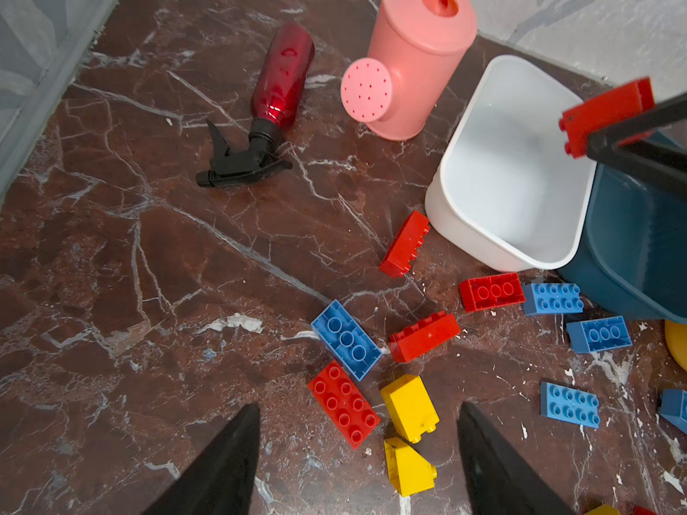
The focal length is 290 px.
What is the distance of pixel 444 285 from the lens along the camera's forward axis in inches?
12.53

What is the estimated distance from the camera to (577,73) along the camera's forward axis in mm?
496

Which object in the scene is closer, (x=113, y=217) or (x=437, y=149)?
(x=113, y=217)

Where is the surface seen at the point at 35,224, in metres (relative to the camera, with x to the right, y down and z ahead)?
(-0.266, -0.027, 0.265)

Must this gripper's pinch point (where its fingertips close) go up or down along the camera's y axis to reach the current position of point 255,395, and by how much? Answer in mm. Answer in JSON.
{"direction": "down", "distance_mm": 61}

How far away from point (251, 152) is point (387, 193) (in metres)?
0.152

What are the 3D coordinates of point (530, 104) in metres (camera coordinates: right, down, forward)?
(0.255, -0.194, 0.378)

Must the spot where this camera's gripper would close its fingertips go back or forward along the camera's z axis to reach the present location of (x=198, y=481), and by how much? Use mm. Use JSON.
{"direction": "back", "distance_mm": 29}

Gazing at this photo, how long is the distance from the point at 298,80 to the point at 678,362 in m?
0.549

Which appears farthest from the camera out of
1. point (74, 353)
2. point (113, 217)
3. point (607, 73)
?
point (607, 73)

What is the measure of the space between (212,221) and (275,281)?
83mm

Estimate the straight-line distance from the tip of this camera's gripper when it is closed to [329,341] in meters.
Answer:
0.169

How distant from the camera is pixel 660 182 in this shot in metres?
0.152

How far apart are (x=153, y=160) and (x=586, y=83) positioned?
25.60 inches

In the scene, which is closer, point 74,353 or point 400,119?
point 74,353

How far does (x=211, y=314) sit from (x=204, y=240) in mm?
67

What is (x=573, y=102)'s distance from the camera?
13.81 inches

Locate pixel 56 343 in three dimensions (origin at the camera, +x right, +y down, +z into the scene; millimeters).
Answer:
(-228, 64, 243)

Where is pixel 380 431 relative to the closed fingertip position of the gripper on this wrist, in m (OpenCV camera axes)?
(0.030, 0.100, 0.171)

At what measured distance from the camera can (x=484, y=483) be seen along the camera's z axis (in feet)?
0.243

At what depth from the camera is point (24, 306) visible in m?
0.247

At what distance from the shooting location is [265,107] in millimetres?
295

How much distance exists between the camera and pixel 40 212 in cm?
26.8

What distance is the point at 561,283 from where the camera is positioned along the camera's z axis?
0.346m

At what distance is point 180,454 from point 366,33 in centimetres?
49.7

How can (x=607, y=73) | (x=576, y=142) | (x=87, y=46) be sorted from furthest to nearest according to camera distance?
(x=607, y=73) > (x=87, y=46) > (x=576, y=142)

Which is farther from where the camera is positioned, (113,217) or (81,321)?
(113,217)
